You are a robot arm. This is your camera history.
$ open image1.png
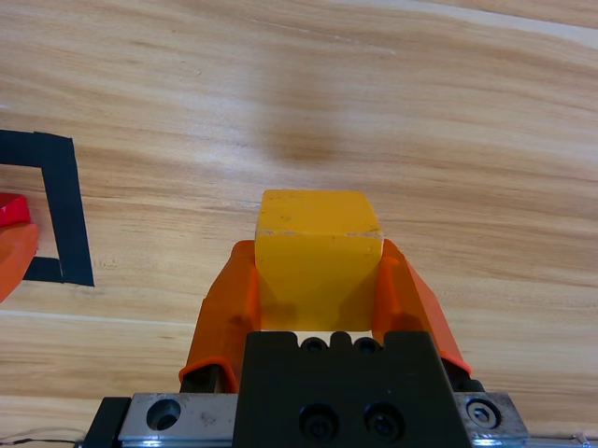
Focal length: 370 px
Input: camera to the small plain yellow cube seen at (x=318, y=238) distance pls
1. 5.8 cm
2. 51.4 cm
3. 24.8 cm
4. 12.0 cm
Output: 4
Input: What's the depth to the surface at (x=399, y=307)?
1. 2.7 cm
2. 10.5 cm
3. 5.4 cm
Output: 2
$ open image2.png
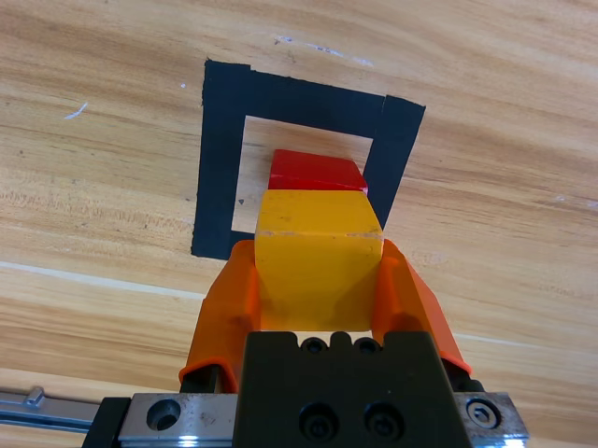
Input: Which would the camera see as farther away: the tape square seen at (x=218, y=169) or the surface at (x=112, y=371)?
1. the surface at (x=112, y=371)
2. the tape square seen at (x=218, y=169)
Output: 1
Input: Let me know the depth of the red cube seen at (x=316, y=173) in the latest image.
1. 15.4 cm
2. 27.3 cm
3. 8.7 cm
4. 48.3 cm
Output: 1
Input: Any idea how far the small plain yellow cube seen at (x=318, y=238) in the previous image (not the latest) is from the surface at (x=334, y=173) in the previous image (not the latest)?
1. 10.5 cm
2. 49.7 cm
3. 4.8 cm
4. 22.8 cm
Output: 1
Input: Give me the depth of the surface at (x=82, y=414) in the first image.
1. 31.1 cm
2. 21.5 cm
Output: 1
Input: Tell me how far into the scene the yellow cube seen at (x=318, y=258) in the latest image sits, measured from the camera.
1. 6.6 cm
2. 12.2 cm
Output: 2
